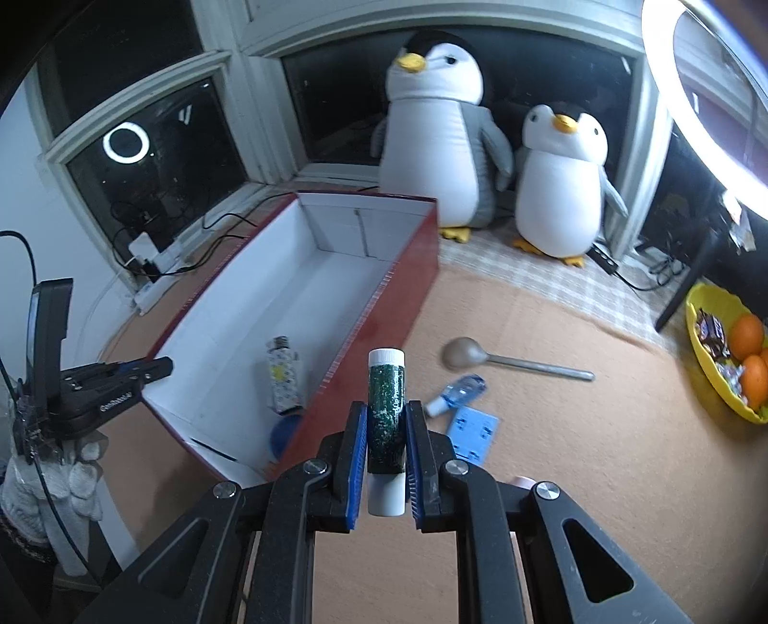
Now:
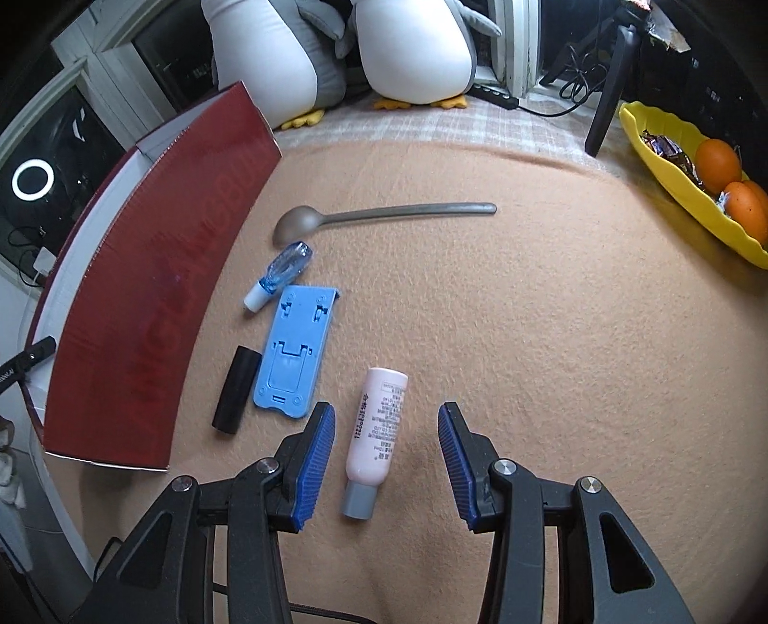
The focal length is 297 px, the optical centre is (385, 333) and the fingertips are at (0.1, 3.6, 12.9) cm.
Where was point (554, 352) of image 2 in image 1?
[607, 478]
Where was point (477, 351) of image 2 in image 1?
[569, 472]
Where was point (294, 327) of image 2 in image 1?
[465, 437]
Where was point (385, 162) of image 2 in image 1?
[526, 315]
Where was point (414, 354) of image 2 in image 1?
[536, 468]
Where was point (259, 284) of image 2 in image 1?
[443, 399]
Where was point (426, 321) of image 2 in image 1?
[546, 450]
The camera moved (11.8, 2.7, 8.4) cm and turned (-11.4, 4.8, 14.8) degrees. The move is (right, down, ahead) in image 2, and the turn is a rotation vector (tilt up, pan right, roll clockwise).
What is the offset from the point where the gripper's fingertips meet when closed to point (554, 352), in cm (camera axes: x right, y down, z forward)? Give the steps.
Match in image 1: (607, 478)
Lens distortion: too large to triangulate
Depth: about 14.4 cm
Right of the camera: about 9.3 cm
Down from the camera: about 1.0 cm
Offset = (right, down, depth) - fingertips = (9.3, 1.0, 14.4) - (0.1, 3.6, 12.9) = (9.2, -2.6, 1.5) cm
Between the fingers? no
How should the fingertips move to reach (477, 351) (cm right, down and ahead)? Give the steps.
Match in image 1: (569, 472)
Lens distortion: too large to triangulate
Depth: about 15.3 cm
Right of the camera: about 4.9 cm
Down from the camera: about 0.9 cm
Offset = (right, down, depth) - fingertips = (4.9, 0.9, 15.3) - (0.1, 3.6, 12.9) = (4.8, -2.7, 2.4) cm
Between the fingers? no
